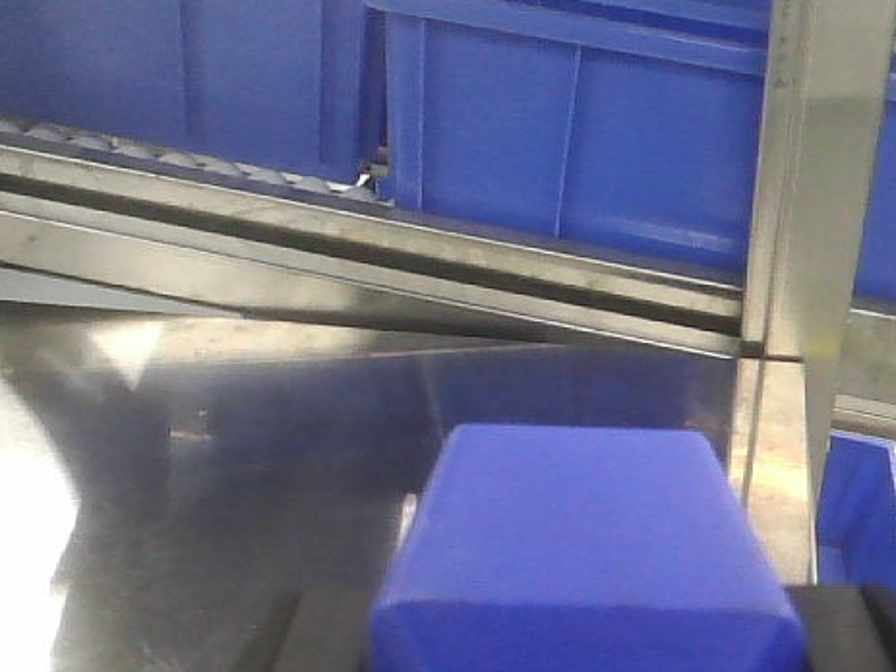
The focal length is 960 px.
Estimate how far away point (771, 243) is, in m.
0.591
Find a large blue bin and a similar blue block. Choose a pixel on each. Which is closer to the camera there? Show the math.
Large blue bin: at (246, 61), depth ~ 68.8 cm
Similar blue block: at (587, 638), depth ~ 8.3 cm
Depths: 8.3 < 68.8
Answer: similar blue block
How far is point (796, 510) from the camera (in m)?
0.492
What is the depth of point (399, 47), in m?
0.626
